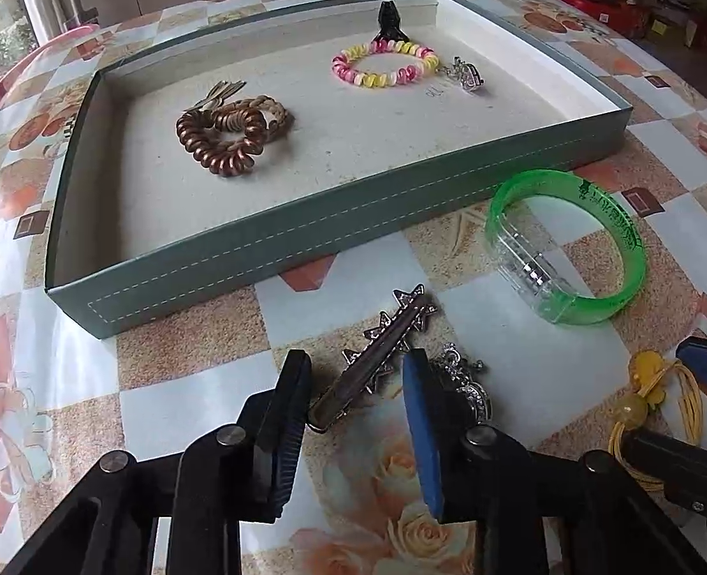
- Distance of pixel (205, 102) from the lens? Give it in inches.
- approximately 8.5 in
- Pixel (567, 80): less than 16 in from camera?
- yes
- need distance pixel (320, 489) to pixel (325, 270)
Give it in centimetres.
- approximately 8.1 cm
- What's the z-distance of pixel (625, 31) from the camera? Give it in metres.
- approximately 1.324 m
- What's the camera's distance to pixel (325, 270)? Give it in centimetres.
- approximately 15.3 cm
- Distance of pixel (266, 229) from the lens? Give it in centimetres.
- approximately 12.7 cm
